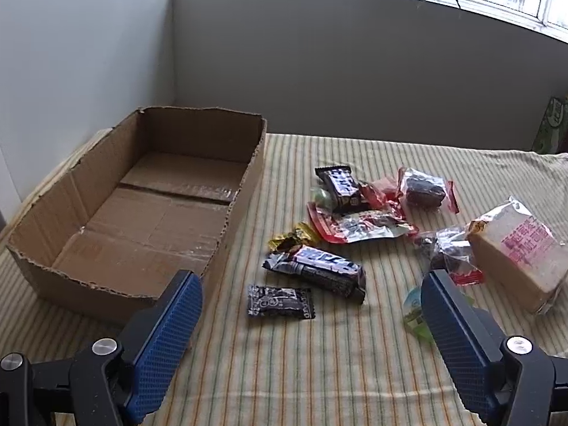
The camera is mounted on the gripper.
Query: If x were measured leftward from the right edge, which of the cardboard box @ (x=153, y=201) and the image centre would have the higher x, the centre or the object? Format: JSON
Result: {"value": "the object"}
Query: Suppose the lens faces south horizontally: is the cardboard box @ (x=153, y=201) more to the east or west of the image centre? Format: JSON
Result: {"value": "east"}
